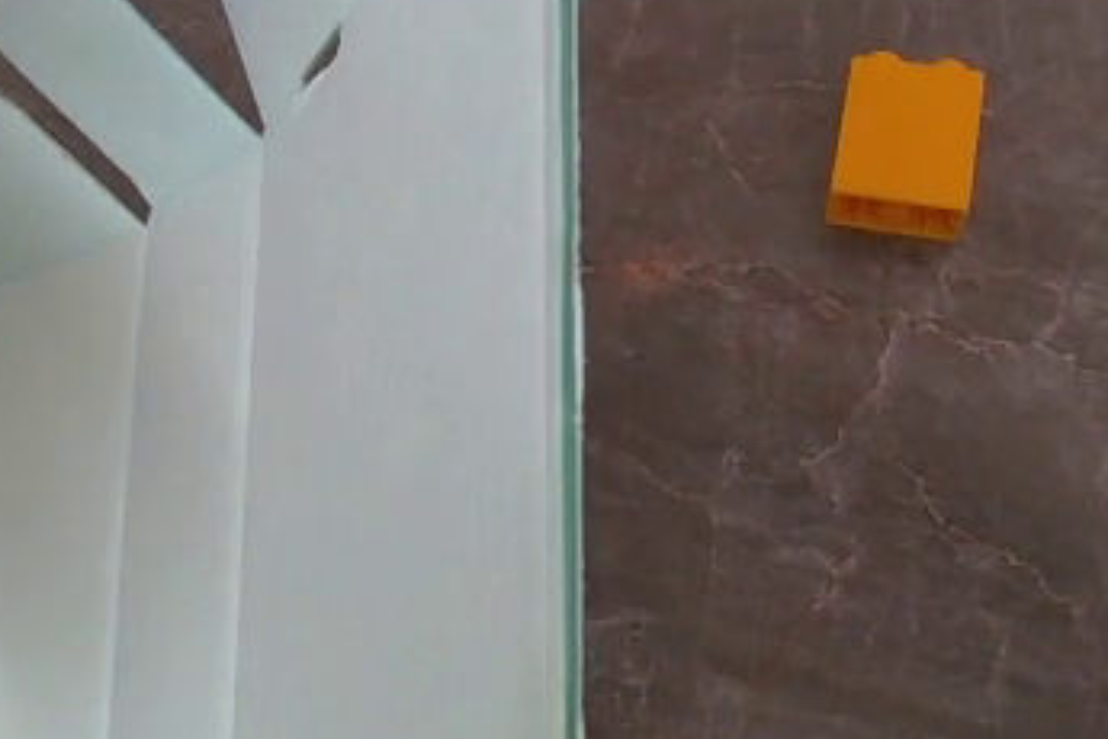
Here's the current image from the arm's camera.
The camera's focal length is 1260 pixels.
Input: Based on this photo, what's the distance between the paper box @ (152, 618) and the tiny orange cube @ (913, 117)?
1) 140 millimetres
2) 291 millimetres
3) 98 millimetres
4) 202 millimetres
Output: 4) 202 millimetres
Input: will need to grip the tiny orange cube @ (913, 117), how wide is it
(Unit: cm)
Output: 3.1 centimetres
